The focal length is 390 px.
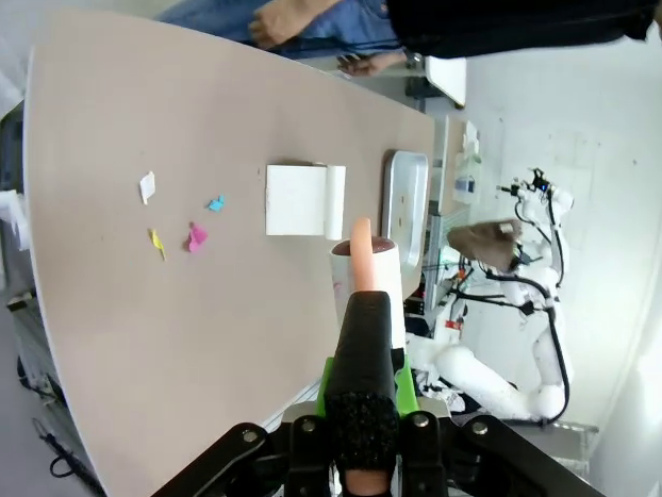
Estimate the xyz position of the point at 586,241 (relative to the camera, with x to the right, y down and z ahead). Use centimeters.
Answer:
(245.9, -8.1, 315.9)

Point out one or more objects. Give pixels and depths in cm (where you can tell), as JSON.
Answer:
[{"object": "table", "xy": [120, 346], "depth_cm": 36.9}, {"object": "white folded card stand", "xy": [301, 200], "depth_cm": 55.5}, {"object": "metal tray", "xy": [406, 206], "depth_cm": 108.1}, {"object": "white roller", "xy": [389, 286]}]

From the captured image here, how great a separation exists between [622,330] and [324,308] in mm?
3851

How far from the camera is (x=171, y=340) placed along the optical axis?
433 mm

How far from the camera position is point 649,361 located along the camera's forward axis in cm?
260.1

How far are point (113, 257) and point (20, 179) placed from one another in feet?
2.687

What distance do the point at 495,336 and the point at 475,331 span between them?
0.221 metres

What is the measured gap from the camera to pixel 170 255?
1.375 feet

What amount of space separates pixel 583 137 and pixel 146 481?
389.9 centimetres

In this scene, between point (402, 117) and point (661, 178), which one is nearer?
point (402, 117)

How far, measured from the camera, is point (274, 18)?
2.023ft

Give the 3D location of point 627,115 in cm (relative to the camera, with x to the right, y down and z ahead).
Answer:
(274.9, -125.3, 269.1)

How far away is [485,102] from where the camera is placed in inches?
133.18

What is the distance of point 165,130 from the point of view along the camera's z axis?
381 millimetres

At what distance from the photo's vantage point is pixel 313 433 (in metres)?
0.096

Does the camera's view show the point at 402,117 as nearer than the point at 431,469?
No

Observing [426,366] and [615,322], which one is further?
[615,322]

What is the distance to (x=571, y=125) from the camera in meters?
3.014
